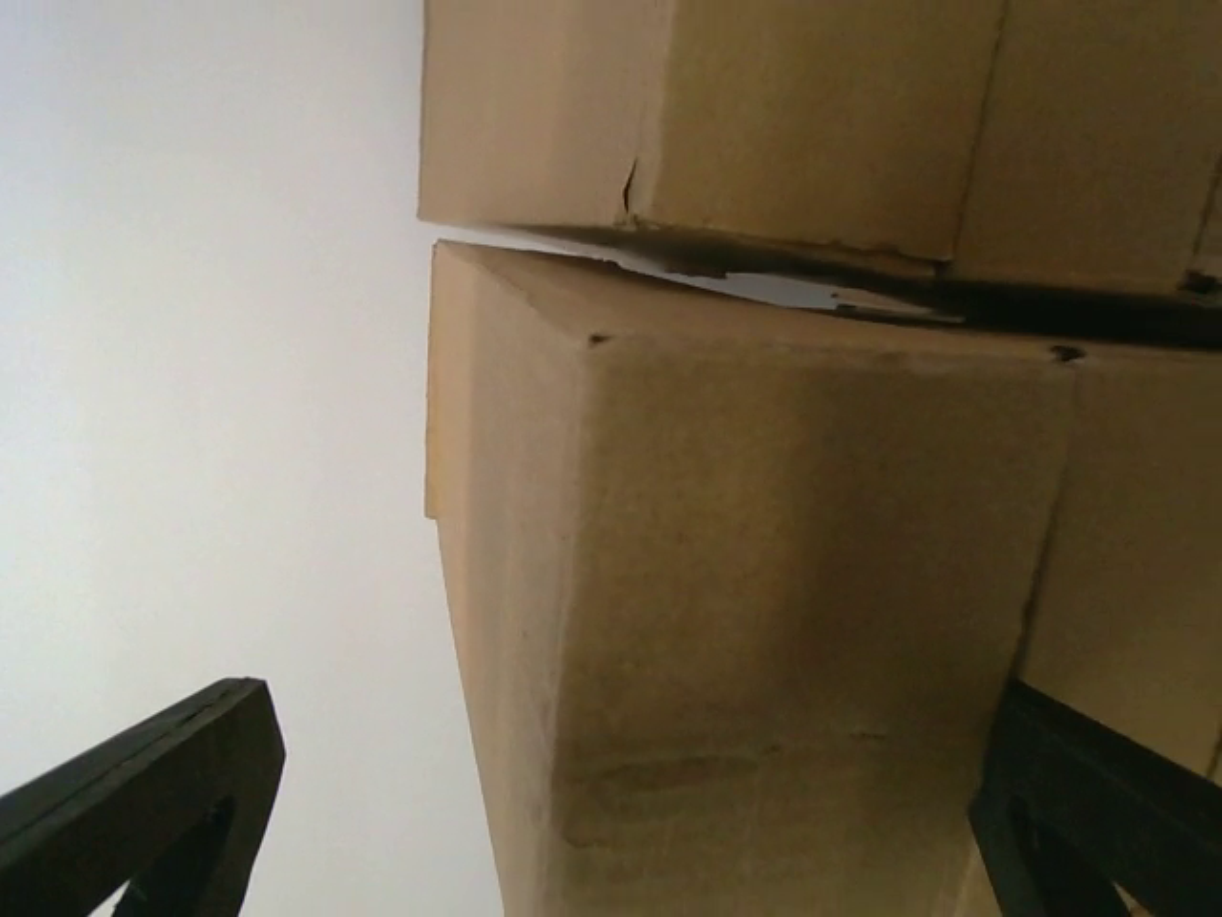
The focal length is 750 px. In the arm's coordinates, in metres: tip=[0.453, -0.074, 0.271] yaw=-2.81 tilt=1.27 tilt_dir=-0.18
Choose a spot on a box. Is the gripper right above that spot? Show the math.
Box: pixel (760, 545)
Where the gripper would land: (619, 727)
Error right in the image ≈ 0.026 m
Error up in the image ≈ 0.025 m
Image right, in the arm's axes = (cos(yaw), sin(yaw)) = (cos(-2.81), sin(-2.81)) = (-0.946, -0.326)
Image up, in the arm's axes = (-sin(yaw), cos(yaw)) = (0.326, -0.946)
Move = error right × image right + error up × image up = 0.026 × (-0.946, -0.326) + 0.025 × (0.326, -0.946) = (-0.016, -0.032) m
Goal = tip + move = (0.453, -0.074) + (-0.016, -0.032) = (0.437, -0.106) m
Length of the move = √((-0.016)² + (-0.032)²) = 0.036 m
Lined up (within 0.02 m)? 0.036 ≥ 0.02, so no
